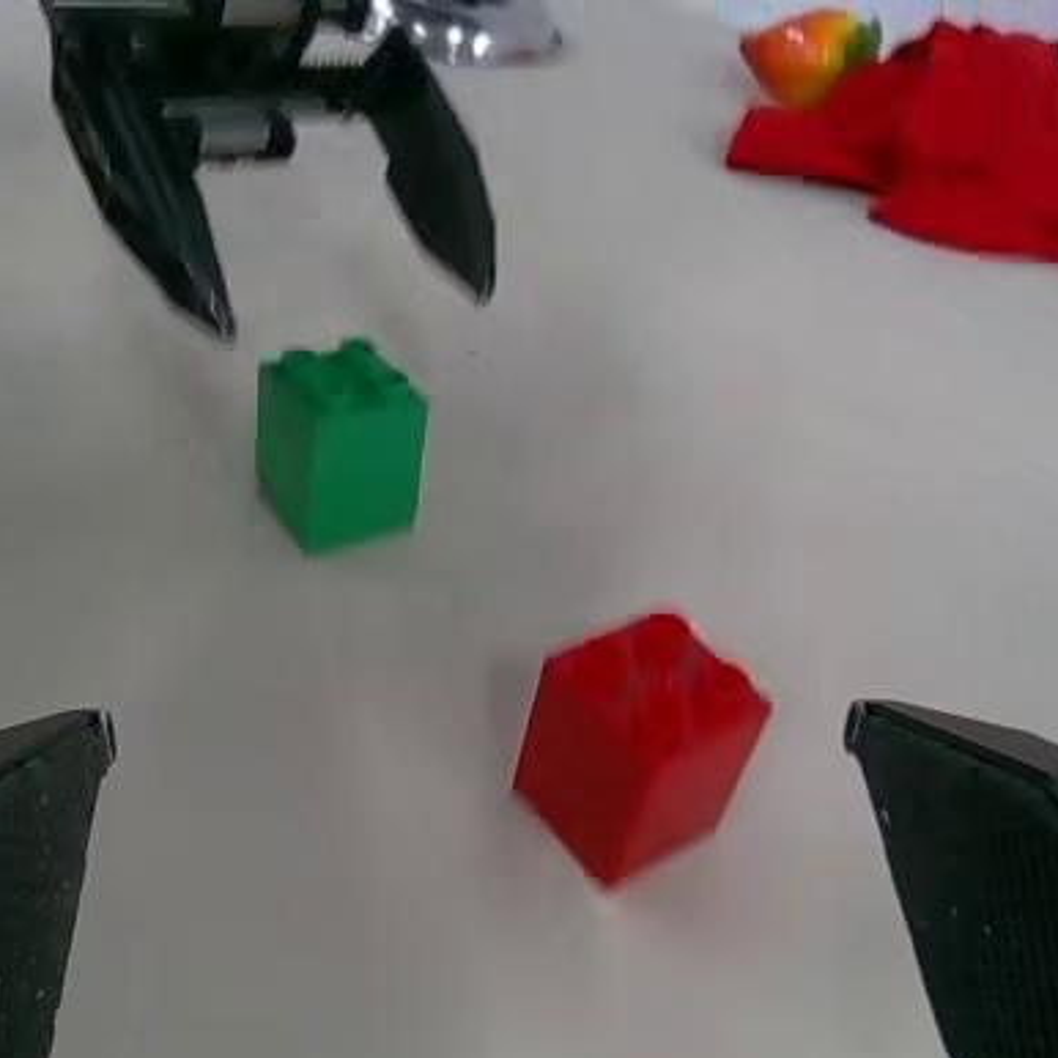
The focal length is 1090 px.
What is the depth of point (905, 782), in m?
0.094
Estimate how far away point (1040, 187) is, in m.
0.504
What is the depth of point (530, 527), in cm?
29.5
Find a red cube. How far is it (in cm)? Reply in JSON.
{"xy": [640, 746], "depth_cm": 18.9}
